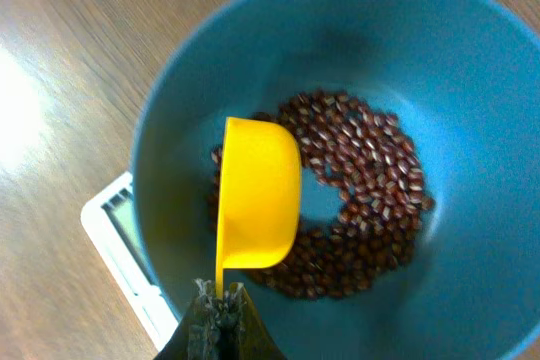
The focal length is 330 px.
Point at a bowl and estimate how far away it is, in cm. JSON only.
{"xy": [444, 61], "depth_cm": 14.3}
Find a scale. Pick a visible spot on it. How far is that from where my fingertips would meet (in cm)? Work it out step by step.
Where the fingertips would meet: at (226, 298), depth: about 9.5 cm
Scale: at (108, 210), depth: about 22.8 cm
Forward = object depth - fingertip depth = 22.8 - 9.5 = 13.3 cm
Right of the fingertips: about -8.3 cm
Down from the fingertips: about -1.3 cm
Straight-line distance = sqrt(forward^2 + right^2 + down^2) = sqrt(13.3^2 + (-8.3)^2 + (-1.3)^2) = 15.7 cm
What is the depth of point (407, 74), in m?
0.160
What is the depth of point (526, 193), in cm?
12.9
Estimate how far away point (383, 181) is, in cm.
17.6
